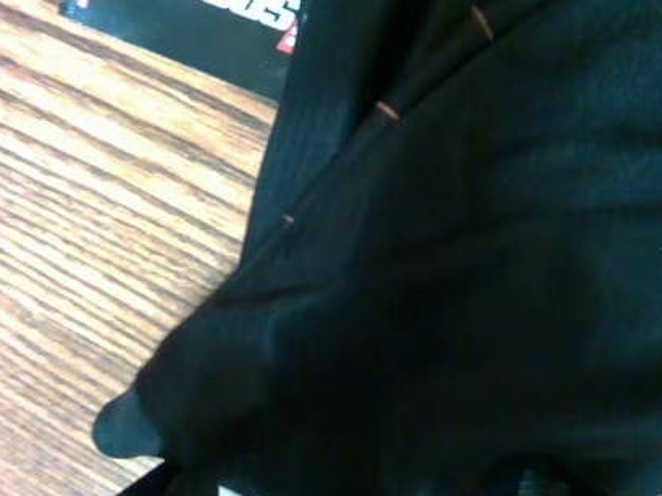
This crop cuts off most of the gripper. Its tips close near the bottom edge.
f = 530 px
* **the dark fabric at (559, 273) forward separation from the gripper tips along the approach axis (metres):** 0.008
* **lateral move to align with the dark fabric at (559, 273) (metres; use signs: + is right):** 0.032
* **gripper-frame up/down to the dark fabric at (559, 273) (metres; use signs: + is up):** 0.036
